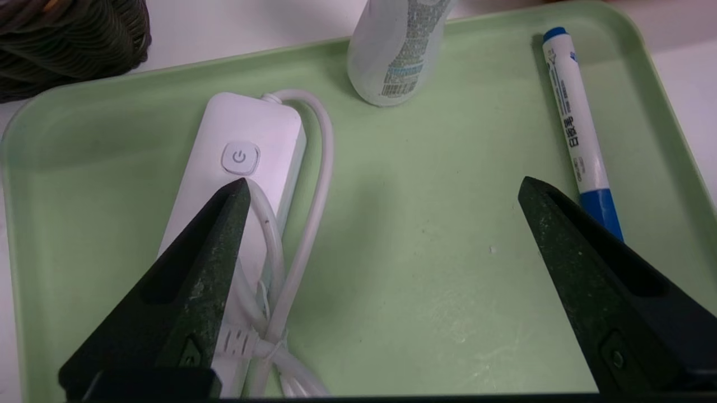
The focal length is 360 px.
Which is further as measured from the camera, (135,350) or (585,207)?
(585,207)

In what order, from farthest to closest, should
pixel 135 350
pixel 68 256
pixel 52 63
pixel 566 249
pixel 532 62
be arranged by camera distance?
pixel 532 62 → pixel 68 256 → pixel 52 63 → pixel 566 249 → pixel 135 350

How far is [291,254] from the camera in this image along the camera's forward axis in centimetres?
19.9

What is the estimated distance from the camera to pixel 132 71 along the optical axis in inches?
8.32

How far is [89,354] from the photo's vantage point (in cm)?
6.3

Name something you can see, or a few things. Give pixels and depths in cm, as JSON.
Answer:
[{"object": "blue-capped white marker", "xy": [574, 123], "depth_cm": 21.3}, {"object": "small white bottle", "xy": [397, 51], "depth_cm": 16.3}, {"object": "green tray", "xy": [425, 291], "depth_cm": 20.1}, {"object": "white power strip", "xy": [246, 129], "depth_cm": 17.8}]

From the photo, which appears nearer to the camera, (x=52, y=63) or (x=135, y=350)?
(x=135, y=350)

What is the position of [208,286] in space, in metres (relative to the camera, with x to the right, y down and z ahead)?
(-0.035, 0.021, 0.086)

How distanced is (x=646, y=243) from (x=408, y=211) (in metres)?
0.146

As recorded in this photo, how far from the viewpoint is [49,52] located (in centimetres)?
15.8

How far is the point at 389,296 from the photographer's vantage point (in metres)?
0.199

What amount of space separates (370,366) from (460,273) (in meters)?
0.070

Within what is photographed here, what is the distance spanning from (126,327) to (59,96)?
0.193 m

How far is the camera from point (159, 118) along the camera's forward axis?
20.8cm

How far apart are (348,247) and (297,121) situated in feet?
0.241

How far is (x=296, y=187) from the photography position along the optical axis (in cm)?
20.6

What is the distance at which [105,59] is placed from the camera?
182 millimetres

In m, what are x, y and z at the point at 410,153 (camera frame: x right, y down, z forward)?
(0.033, -0.027, 0.216)
